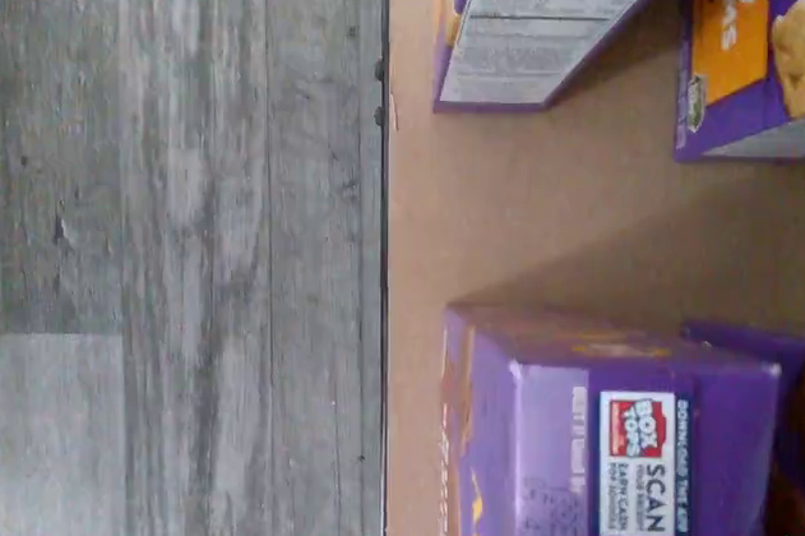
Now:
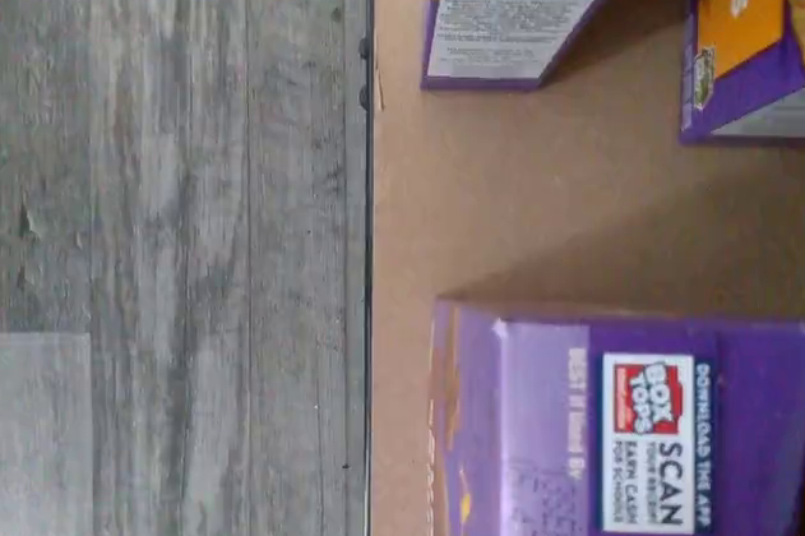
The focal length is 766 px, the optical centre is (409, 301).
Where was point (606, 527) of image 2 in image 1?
[603, 534]
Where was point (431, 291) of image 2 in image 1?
[442, 299]
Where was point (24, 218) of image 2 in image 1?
[59, 227]
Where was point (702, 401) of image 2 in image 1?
[681, 430]
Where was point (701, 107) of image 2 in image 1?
[693, 130]
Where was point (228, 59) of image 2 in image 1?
[250, 77]
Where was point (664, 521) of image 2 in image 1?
[649, 528]
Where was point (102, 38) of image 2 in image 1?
[130, 57]
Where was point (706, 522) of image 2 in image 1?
[683, 529]
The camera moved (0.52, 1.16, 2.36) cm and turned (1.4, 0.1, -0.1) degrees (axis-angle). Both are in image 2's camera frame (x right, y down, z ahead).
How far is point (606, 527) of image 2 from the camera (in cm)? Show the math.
In image 1: (603, 534)
Lens distortion: small
Corrected for the turn = (603, 534) rotated by (-1.4, -0.1, 0.1) degrees = (603, 555)
Shift in y = 555 - 527 = 28 px
Pixels from centre = 555 - 301 = 254 px
Depth = (focal length × move down - pixels from centre × move ahead) / shift = (766 × 1.16 - 254 × 2.36) / 28 = (888.56 - 599.44) / 28 = 289.12 / 28 = 10.3 cm
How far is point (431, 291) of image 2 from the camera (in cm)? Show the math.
In image 1: (442, 299)
Lens distortion: small
Corrected for the turn = (442, 299) rotated by (-1.4, -0.1, 0.1) degrees = (441, 318)
Shift in y = 318 - 291 = 27 px
Pixels from centre = 318 - 301 = 17 px
Depth = (focal length × move down - pixels from centre × move ahead) / shift = (766 × 1.16 - 17 × 2.36) / 27 = (888.56 - 40.12) / 27 = 848.44 / 27 = 31.4 cm
